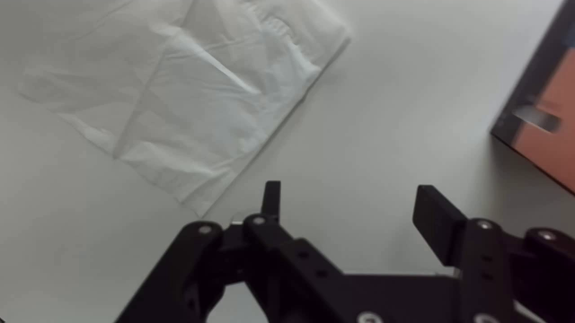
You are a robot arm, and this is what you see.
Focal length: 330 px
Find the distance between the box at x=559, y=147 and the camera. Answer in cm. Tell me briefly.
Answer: From the viewpoint of this photo, the box at x=559, y=147 is 18.0 centimeters away.
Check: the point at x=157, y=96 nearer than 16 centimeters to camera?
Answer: no
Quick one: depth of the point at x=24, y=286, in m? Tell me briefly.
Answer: The point at x=24, y=286 lies at roughly 0.395 meters from the camera.
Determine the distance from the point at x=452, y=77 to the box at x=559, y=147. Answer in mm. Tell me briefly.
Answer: Between the point at x=452, y=77 and the box at x=559, y=147, the distance is 87 millimeters.
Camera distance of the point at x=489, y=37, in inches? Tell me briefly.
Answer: The camera sees the point at x=489, y=37 at a depth of 9.0 inches.
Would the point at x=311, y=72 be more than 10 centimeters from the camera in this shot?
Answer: yes
